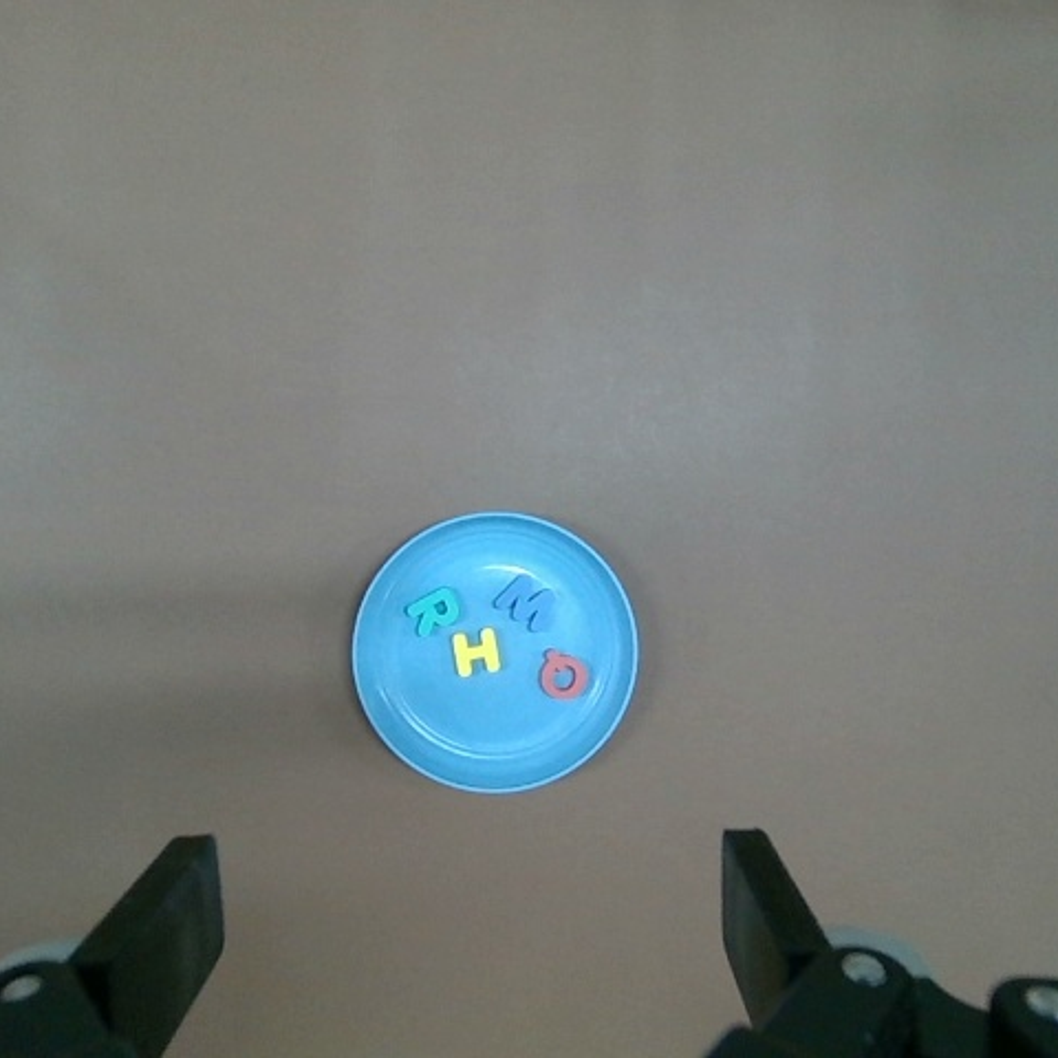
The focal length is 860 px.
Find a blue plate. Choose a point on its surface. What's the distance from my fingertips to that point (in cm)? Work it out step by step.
Where the fingertips would meet: pixel (473, 843), depth ≈ 16.4 cm
Blue plate: pixel (483, 739), depth ≈ 61.6 cm
Forward = object depth − fingertip depth = 61.6 − 16.4 = 45.2 cm
Right of the fingertips ≈ -2.2 cm
Down from the fingertips ≈ 9.0 cm
Straight-line distance = √(forward² + right² + down²) = √(45.2² + (-2.2)² + 9.0²) = 46.1 cm
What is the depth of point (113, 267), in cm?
59.0
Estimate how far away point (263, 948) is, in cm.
62.4
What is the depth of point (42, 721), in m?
0.607
